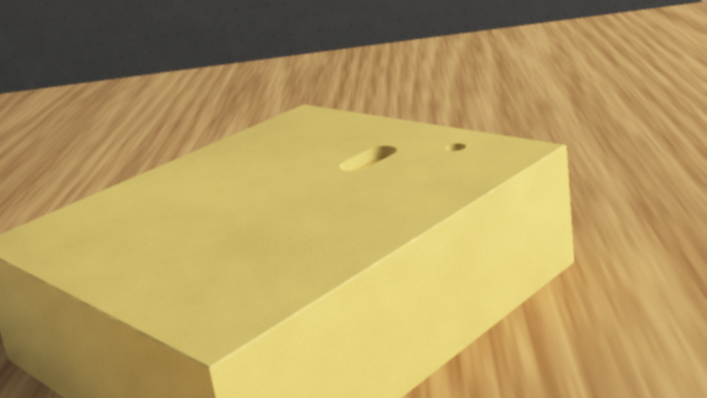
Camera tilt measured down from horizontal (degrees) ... 23
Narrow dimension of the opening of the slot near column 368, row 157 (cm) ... 1.2
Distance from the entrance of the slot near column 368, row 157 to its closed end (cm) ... 0.5
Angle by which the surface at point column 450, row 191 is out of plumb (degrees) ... 90
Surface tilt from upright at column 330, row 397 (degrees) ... 0
